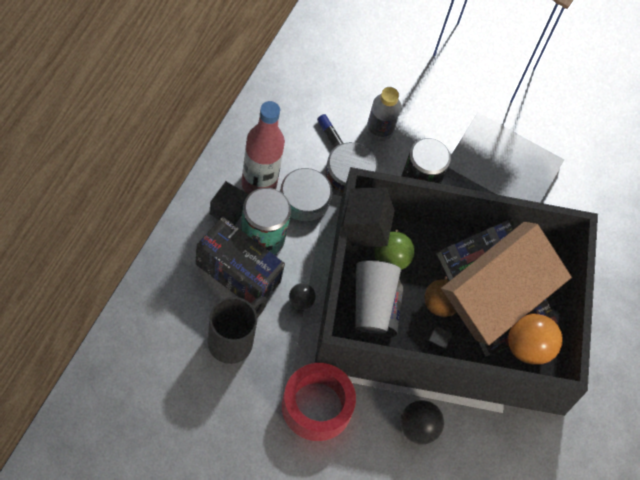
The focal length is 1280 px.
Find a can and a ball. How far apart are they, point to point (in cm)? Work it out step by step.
Can: pixel (266, 218), depth ≈ 196.9 cm
Ball: pixel (422, 422), depth ≈ 190.3 cm
Offset in the image plane ≈ 38.4 cm
Depth offset = 196.9 - 190.3 = 6.6 cm
Straight-line distance = sqrt(offset in the image plane^2 + depth offset^2) = sqrt(38.4^2 + 6.6^2) = 39.0 cm
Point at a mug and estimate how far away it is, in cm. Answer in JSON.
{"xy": [233, 325], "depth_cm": 200.1}
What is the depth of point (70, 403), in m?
1.922
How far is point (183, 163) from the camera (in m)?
2.849
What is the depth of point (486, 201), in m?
2.021
